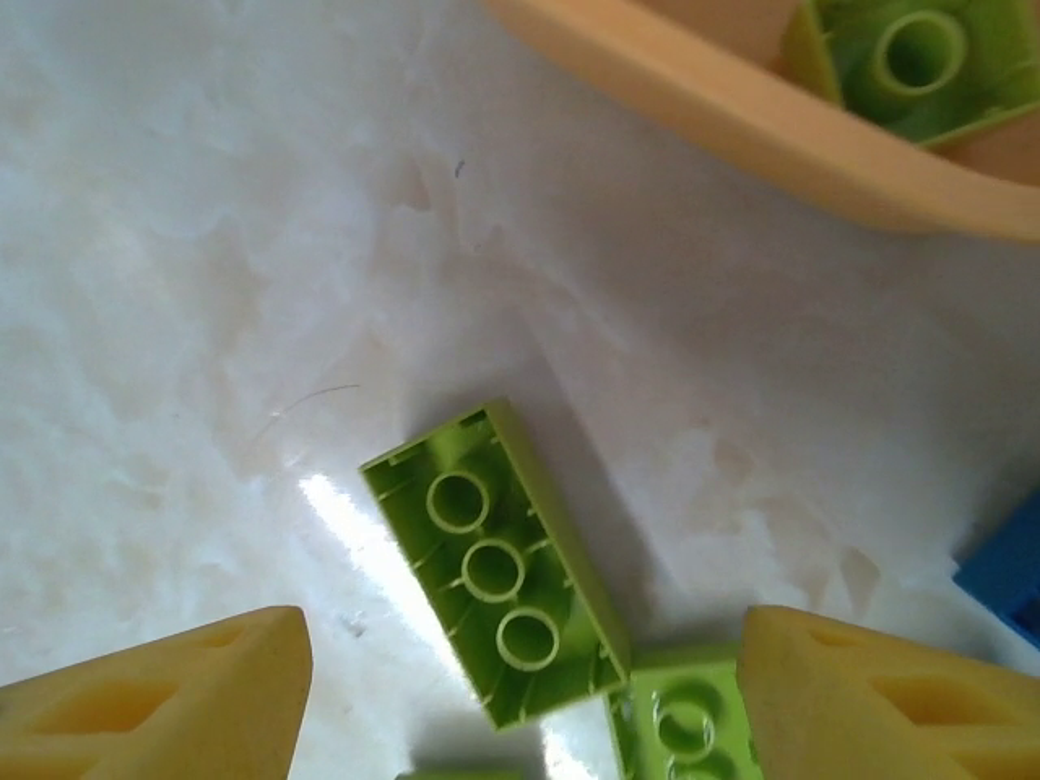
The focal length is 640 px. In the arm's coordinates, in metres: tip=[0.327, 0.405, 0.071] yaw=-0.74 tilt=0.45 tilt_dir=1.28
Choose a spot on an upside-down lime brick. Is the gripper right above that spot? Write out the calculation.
Upside-down lime brick: pixel (496, 587)
Where the gripper would land: (560, 561)
Offset right in the picture ≈ -0.014 m
Offset up in the picture ≈ -0.006 m
Picture right, in the arm's axes = (cos(yaw), sin(yaw)) = (cos(-0.74), sin(-0.74)) = (0.738, -0.674)
Picture up, in the arm's axes = (-sin(yaw), cos(yaw)) = (0.674, 0.738)
Move = offset right × picture right + offset up × picture up = -0.014 × (0.738, -0.674) + (-0.006) × (0.674, 0.738) = (-0.014, 0.005) m
New position = tip + move = (0.327, 0.405) + (-0.014, 0.005) = (0.313, 0.410) m
Length of the move = √((-0.014)² + 0.005²) = 0.015 m
Lined up (within 0.02 m)? 0.015 < 0.02, so yes
